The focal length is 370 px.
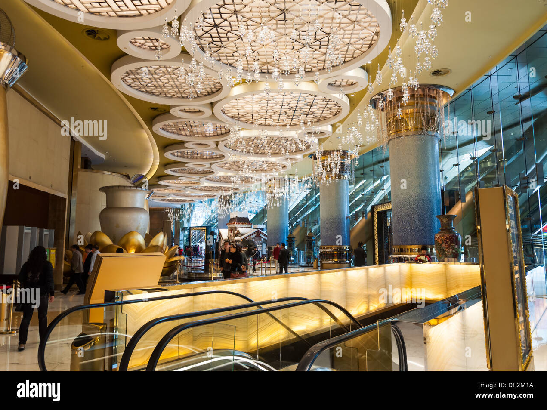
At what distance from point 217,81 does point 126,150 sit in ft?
30.7

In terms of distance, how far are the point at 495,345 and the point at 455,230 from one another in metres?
6.60

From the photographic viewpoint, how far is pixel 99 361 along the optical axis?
3415 mm

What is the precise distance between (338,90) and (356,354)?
7113 mm

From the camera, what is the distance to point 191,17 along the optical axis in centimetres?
552

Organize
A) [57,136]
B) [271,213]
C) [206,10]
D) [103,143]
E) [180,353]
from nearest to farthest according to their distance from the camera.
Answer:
[180,353]
[206,10]
[57,136]
[103,143]
[271,213]

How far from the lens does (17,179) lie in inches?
320

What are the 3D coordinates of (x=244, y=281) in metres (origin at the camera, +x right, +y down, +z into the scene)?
(-0.42, 1.11, 5.44)

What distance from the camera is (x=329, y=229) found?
1579 centimetres

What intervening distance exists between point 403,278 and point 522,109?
5473 millimetres

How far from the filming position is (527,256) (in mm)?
9224

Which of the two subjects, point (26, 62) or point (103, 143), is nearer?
point (26, 62)

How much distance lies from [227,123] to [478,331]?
28.8ft

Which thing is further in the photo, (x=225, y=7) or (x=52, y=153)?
(x=52, y=153)

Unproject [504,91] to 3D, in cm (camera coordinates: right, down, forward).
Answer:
(645, -316, 1042)

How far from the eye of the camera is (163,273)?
1032 centimetres

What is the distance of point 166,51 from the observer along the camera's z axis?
673cm

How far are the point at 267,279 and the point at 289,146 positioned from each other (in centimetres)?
845

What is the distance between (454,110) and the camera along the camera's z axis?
12.6 metres

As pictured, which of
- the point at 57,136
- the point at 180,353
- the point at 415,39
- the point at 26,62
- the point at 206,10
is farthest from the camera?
the point at 57,136

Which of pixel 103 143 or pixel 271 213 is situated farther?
pixel 271 213

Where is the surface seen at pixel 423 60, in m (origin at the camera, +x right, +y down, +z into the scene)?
(3.11, -3.01, 7.75)

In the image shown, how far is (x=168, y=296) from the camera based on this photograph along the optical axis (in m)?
3.94
